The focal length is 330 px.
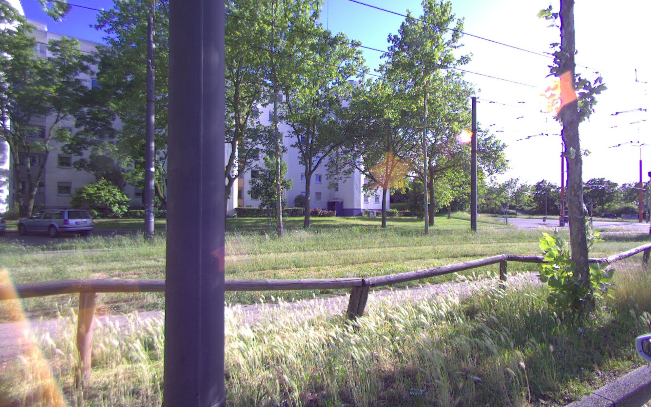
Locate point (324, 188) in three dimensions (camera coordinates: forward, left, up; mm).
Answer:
(53732, 575, 2683)

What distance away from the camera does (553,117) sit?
465 cm

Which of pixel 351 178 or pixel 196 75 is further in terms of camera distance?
pixel 351 178

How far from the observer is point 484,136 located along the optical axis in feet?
105

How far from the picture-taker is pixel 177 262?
758cm

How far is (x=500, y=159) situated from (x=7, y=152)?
1797 inches

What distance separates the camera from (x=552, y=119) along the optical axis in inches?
177

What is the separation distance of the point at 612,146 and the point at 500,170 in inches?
496

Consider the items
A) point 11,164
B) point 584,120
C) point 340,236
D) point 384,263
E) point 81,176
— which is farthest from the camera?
point 81,176

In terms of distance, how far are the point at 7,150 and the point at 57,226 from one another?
20.3 m

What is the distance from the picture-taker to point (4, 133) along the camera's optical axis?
25248mm

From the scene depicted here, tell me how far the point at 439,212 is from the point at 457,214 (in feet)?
14.3

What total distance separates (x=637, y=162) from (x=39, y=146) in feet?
268

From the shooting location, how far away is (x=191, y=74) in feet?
6.00

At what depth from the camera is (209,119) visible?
186 cm

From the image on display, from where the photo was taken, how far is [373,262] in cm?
851

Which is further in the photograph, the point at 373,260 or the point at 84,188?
the point at 84,188

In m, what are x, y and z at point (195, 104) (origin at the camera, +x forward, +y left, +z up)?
(1.84, 0.73, 0.54)

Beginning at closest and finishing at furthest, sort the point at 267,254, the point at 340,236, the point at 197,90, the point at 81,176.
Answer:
1. the point at 197,90
2. the point at 267,254
3. the point at 340,236
4. the point at 81,176

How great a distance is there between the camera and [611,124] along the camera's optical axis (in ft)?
62.9

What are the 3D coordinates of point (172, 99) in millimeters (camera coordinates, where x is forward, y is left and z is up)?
(1794, 834, 549)

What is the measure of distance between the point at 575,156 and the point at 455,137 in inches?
1093

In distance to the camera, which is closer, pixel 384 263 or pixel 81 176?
pixel 384 263
